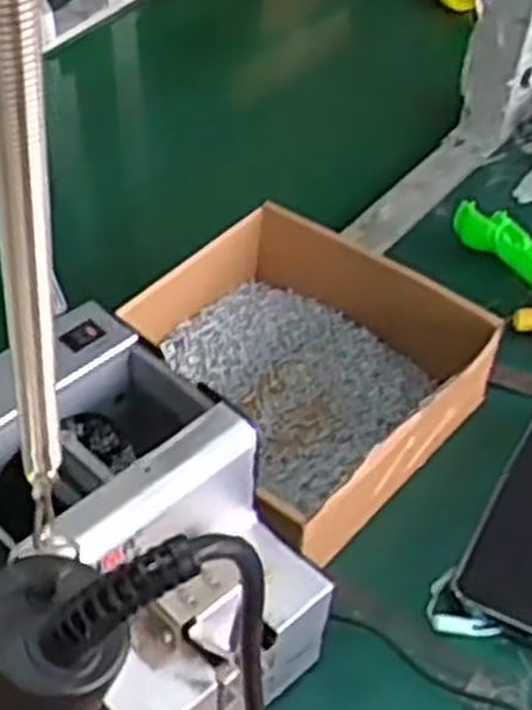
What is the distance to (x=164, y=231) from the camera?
118.4cm

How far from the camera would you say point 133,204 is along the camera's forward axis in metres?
1.183

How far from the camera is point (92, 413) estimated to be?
0.476m

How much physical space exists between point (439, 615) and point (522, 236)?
32.2 centimetres

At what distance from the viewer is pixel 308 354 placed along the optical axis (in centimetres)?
65.5

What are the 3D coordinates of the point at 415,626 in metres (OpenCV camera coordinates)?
(0.081, 0.148, 0.518)

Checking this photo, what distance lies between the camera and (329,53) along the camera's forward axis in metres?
1.257

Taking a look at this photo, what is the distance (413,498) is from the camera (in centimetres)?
58.1

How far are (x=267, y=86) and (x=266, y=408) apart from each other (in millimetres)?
678

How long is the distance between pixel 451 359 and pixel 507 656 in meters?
0.193

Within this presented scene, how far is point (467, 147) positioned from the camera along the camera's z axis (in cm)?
84.7

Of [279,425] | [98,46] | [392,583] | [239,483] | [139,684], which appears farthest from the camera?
[98,46]

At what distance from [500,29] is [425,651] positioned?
0.508m

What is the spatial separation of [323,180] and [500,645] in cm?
58.1

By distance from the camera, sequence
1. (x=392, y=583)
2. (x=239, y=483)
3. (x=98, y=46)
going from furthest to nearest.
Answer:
(x=98, y=46) → (x=392, y=583) → (x=239, y=483)

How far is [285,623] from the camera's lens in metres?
0.431

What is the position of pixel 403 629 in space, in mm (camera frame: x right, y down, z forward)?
(74, 150, 516)

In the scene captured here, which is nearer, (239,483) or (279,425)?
(239,483)

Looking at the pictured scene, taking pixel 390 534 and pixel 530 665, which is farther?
pixel 390 534

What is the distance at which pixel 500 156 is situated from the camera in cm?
84.0

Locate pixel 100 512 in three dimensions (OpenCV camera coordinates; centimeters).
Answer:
(-7.1, 6.8, 39.8)

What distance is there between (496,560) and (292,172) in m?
0.599
